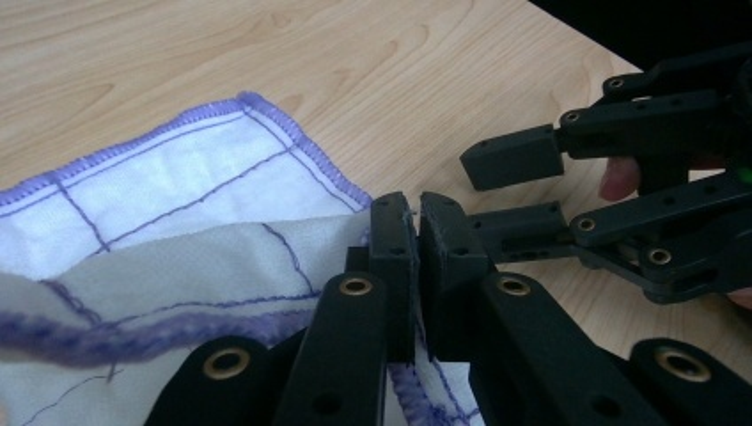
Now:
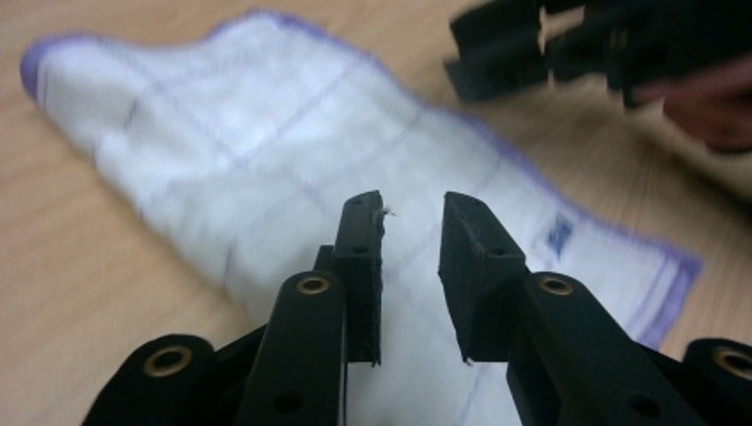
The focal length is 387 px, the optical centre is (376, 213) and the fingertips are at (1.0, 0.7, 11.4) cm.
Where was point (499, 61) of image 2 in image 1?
[519, 241]
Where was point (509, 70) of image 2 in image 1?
[529, 251]
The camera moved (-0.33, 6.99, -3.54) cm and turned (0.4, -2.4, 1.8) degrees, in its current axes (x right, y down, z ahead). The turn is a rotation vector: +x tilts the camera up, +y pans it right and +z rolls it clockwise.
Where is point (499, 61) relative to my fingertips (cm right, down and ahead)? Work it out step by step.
In image 1: (519, 241)
Lens distortion: small
Corrected for the turn = (519, 241) rotated by (-0.4, 2.4, -1.8) degrees = (539, 239)
Disparity in y = 239 - 61 = 178 px
Pixels from centre = 239 - 213 = 26 px
Depth = (focal length × move down - pixels from centre × move ahead) / disparity = (387 × 6.99 - 26 × (-3.54)) / 178 = (2705.13 - (-92.04)) / 178 = 2797.17 / 178 = 15.7 cm
Right of the camera = (x - centre x) × depth / focal length = (499 - 376) × 15.7 / 387 = 5.0 cm
Down from the camera = (y - centre y) × depth / focal length = (61 - 213) × 15.7 / 387 = -6.2 cm
From the fingertips = (right, down, depth) - fingertips = (5.0, -6.2, 15.7) - (1.0, 0.7, 11.4) = (4.0, -6.9, 4.3) cm
Between the fingers? no
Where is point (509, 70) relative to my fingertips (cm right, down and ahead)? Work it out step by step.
In image 1: (529, 251)
Lens distortion: small
Corrected for the turn = (529, 251) rotated by (-0.4, 2.4, -1.8) degrees = (549, 249)
Disparity in y = 249 - 70 = 179 px
Pixels from centre = 249 - 213 = 36 px
Depth = (focal length × move down - pixels from centre × move ahead) / disparity = (387 × 6.99 - 36 × (-3.54)) / 179 = (2705.13 - (-127.44)) / 179 = 2832.57 / 179 = 15.8 cm
Right of the camera = (x - centre x) × depth / focal length = (509 - 376) × 15.8 / 387 = 5.4 cm
Down from the camera = (y - centre y) × depth / focal length = (70 - 213) × 15.8 / 387 = -5.8 cm
From the fingertips = (right, down, depth) - fingertips = (5.4, -5.8, 15.8) - (1.0, 0.7, 11.4) = (4.4, -6.5, 4.4) cm
Between the fingers? no
